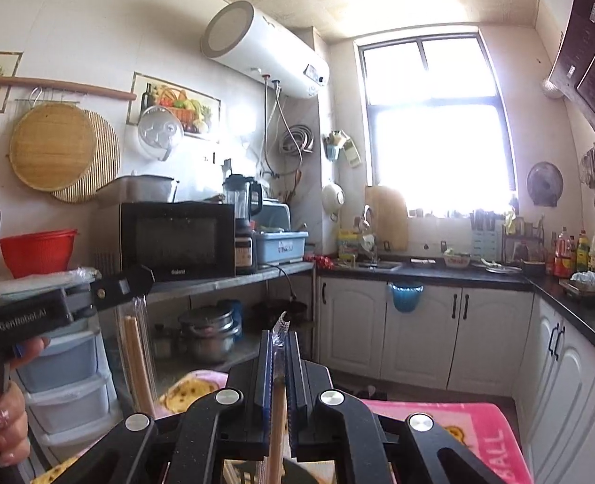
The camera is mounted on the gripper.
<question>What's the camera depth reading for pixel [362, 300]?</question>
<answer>about 1.566 m</answer>
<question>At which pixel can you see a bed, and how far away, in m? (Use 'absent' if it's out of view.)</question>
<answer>absent</answer>
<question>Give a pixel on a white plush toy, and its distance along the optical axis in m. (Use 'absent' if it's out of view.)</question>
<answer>absent</answer>
